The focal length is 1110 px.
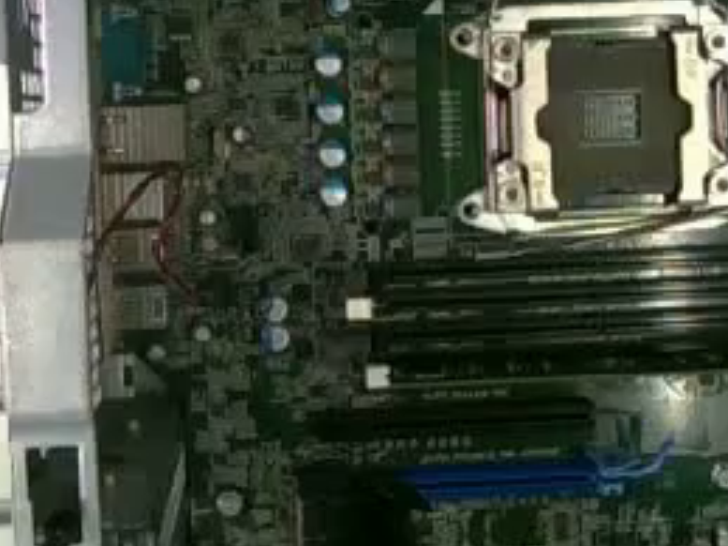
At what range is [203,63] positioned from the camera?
1.145ft

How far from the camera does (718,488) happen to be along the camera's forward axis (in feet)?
1.254

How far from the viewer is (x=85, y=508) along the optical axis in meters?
0.215

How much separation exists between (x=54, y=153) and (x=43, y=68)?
0.017 m

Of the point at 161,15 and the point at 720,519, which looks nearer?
the point at 161,15

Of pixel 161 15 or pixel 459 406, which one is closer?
pixel 161 15

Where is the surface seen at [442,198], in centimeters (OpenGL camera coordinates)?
(2.5, 2.5, -36.0)

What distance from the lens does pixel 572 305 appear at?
0.368 meters

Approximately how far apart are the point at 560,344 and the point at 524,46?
9.8cm

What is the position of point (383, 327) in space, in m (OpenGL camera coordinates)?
(0.006, -0.017, -0.360)

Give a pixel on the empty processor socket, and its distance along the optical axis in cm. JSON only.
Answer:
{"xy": [614, 113], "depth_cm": 36.0}

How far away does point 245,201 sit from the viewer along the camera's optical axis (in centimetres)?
35.5

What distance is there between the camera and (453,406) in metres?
0.370

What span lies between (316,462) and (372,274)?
0.064 meters

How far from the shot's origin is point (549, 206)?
1.179 feet

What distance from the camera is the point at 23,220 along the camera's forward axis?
0.209 meters

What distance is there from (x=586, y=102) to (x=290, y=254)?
107 mm

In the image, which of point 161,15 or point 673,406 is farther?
point 673,406
